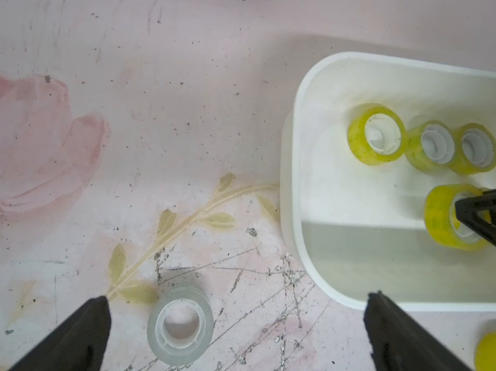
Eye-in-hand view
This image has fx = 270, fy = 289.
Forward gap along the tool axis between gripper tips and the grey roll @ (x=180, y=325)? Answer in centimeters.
7 cm
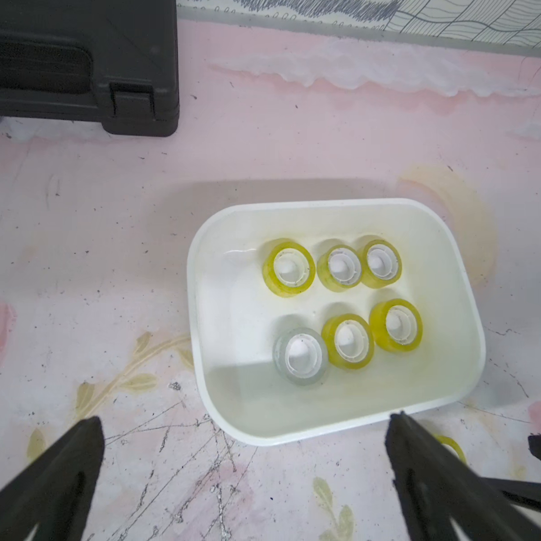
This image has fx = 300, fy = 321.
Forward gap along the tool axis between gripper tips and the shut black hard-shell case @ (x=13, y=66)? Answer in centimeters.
24 cm
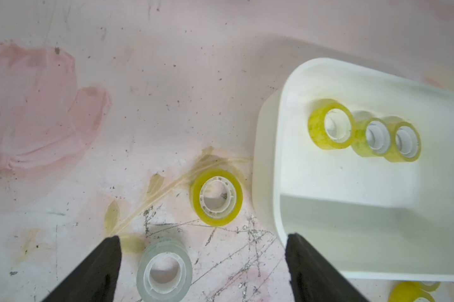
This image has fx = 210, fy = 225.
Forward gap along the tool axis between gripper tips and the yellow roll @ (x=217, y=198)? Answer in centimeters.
10 cm
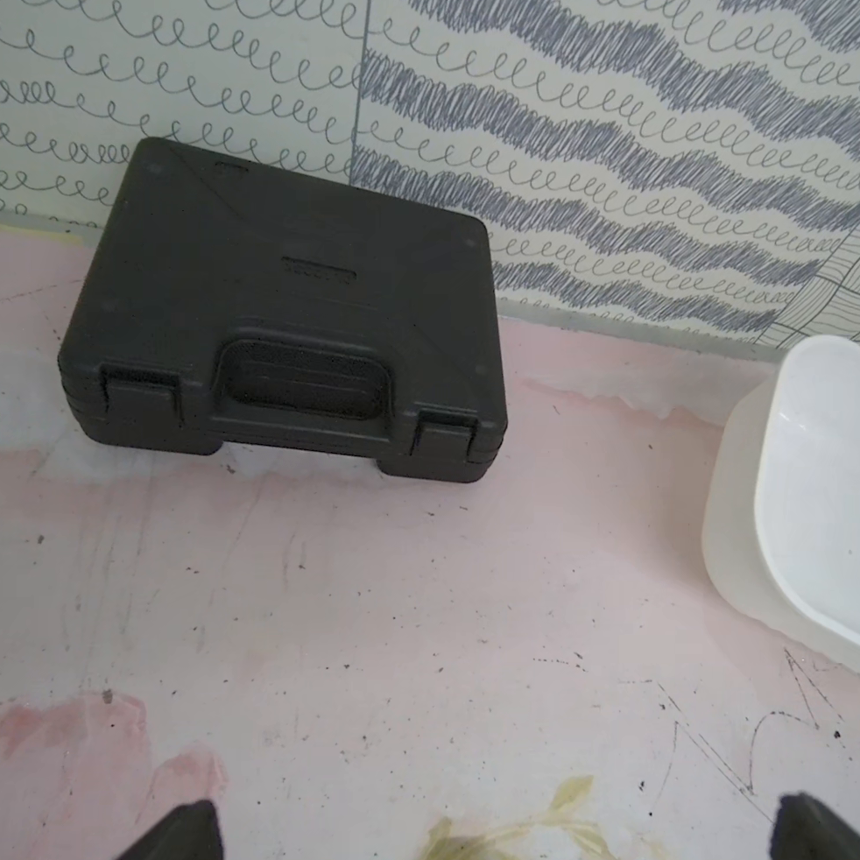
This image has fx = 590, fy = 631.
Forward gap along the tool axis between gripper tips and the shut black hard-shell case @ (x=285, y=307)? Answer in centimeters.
28 cm
